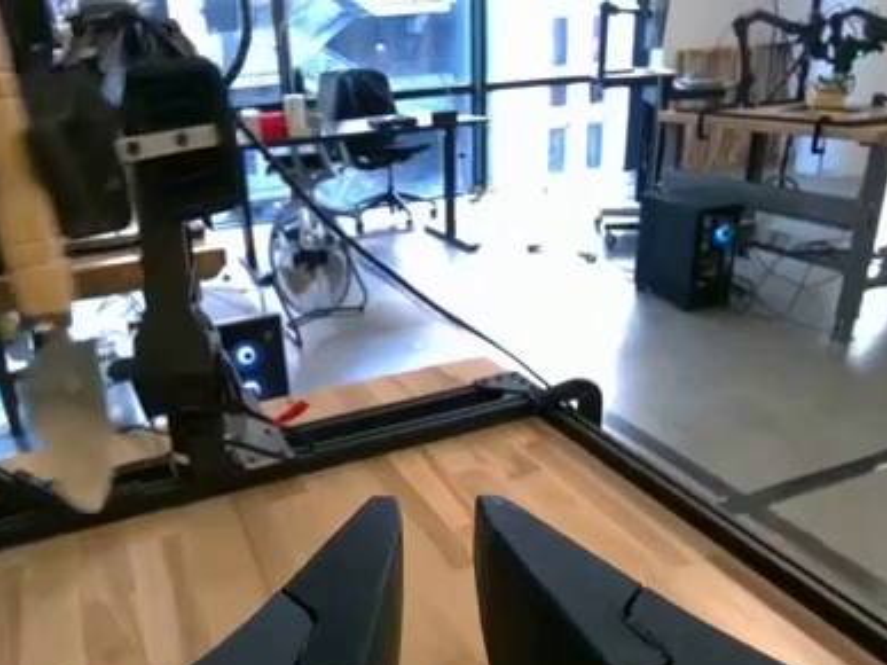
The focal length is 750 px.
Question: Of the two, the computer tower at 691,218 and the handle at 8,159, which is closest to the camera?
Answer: handle

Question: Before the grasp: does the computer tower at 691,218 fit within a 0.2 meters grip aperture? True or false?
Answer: false

